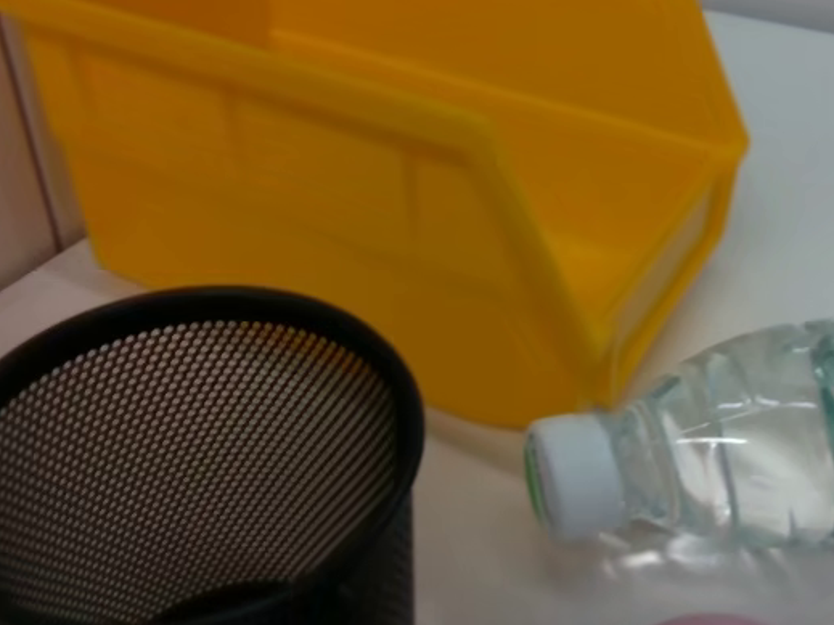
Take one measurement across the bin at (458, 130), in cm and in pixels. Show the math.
Physical size ≈ 23.9 cm
Edge pixels: (38, 85), (724, 219)
Size in the image = √((724 − 38)² + (219 − 85)²) = 699 px
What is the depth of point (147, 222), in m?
0.337
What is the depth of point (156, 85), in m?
0.290
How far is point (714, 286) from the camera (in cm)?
38.0
